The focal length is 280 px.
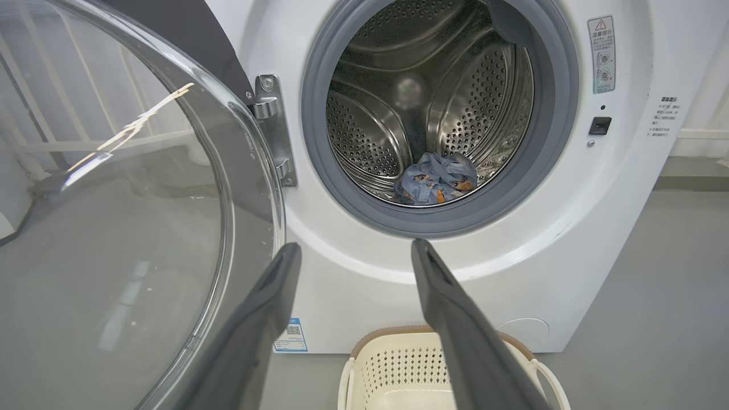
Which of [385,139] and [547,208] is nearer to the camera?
[547,208]

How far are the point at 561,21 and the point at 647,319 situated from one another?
724mm

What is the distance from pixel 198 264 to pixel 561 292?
533 millimetres

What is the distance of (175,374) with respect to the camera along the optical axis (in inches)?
9.44

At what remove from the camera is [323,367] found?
1.852 feet

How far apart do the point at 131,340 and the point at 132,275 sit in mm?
54

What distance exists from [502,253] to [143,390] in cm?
46.5

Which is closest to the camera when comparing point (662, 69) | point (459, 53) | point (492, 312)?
point (662, 69)

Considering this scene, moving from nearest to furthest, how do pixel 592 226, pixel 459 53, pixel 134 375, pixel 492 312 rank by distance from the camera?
1. pixel 134 375
2. pixel 592 226
3. pixel 492 312
4. pixel 459 53

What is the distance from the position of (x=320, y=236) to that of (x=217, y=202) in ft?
0.673

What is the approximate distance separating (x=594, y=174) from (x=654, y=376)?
471 mm

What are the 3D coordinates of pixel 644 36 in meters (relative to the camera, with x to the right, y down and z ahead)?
(0.303, -0.173, 0.281)

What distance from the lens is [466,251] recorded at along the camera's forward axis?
1.466ft

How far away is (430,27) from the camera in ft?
1.870

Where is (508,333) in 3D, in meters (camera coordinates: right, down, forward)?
(0.270, 0.250, 0.508)

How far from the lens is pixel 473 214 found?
418 millimetres

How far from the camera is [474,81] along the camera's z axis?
2.107ft

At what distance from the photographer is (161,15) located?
19.3cm

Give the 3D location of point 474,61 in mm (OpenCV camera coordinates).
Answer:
(248, -302, 614)

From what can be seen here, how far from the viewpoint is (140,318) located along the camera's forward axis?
0.232 m

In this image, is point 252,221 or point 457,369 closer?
point 457,369

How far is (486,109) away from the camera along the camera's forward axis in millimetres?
675

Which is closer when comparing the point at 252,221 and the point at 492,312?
the point at 252,221
